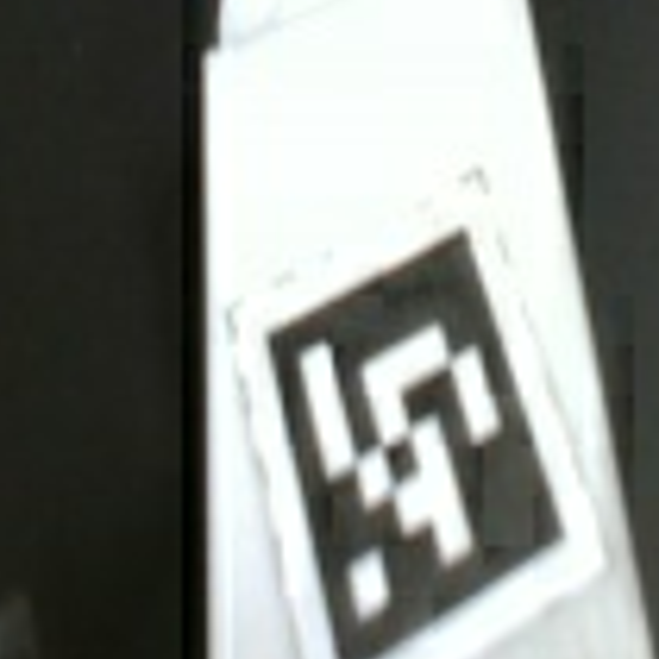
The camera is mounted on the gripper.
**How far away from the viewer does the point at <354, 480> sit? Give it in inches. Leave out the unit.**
3

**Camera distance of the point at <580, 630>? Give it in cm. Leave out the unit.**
8

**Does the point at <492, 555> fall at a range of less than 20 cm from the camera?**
yes

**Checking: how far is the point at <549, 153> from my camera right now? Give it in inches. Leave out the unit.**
4

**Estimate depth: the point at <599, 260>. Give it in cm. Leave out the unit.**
13

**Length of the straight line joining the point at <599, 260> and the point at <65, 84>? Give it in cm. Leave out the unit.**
8

